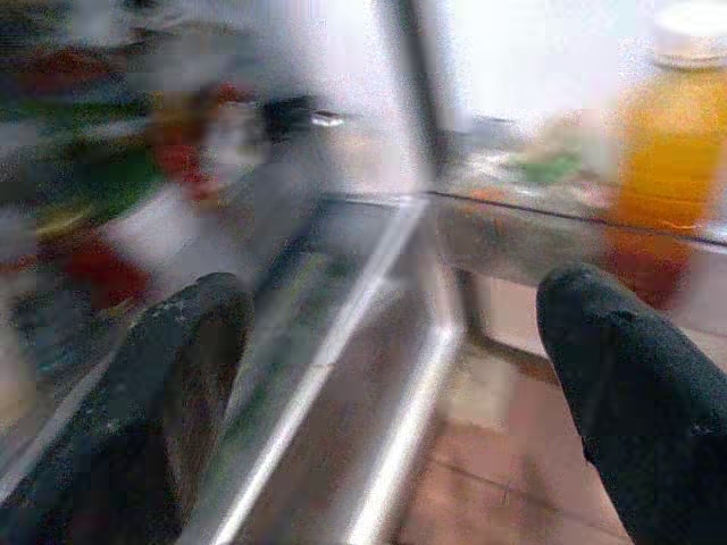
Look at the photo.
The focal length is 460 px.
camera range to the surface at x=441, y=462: 70.8 centimetres
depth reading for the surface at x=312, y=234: 56.5 centimetres
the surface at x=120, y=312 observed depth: 38.0 centimetres
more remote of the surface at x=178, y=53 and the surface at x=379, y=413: The surface at x=379, y=413
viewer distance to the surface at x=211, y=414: 8.1 centimetres
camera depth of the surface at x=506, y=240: 36.2 centimetres
